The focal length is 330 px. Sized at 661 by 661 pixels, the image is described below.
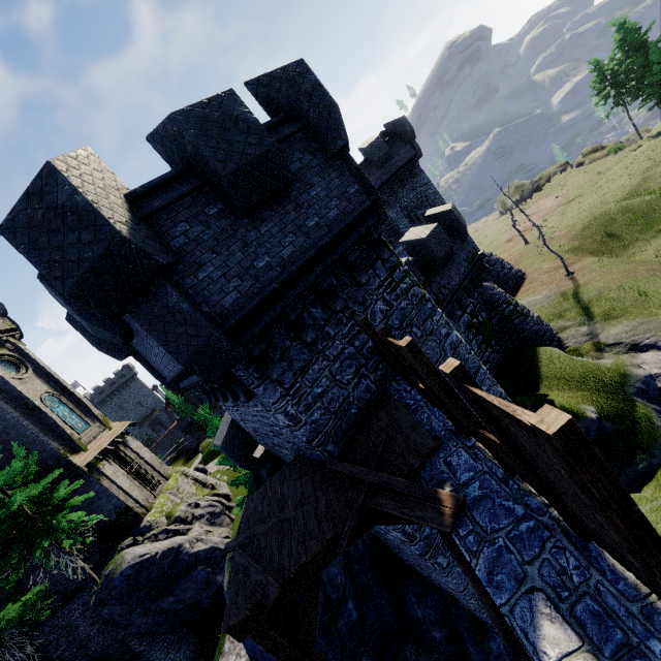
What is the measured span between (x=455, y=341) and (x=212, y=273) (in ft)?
21.0

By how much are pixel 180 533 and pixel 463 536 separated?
2503 centimetres

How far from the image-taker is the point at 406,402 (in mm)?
6422

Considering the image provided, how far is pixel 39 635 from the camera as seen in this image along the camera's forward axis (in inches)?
806

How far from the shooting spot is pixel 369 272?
7.83 m

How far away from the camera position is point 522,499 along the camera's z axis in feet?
11.4

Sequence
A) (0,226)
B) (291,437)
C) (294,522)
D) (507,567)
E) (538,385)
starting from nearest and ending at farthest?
(507,567), (0,226), (294,522), (291,437), (538,385)

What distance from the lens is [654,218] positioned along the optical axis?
2322cm

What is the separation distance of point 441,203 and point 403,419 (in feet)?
80.6

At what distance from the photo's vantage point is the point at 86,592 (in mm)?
20391

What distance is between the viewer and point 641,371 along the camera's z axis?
13578 mm

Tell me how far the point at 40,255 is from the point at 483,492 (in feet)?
21.6

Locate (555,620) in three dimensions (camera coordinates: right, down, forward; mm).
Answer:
(1750, 2256, 2574)

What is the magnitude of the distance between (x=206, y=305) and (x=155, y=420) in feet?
273

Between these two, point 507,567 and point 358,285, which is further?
point 358,285

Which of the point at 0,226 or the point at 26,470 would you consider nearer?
the point at 0,226

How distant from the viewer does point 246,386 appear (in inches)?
248

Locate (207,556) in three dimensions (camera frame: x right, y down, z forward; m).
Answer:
(-7.89, 14.42, 21.12)

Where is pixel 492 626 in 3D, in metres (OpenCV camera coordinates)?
(3.78, 6.92, 7.73)

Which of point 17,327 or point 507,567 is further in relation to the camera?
point 17,327

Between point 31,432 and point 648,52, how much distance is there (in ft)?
225

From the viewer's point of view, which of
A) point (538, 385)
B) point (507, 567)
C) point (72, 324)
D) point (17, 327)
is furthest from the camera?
point (17, 327)

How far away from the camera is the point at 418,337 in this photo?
820cm
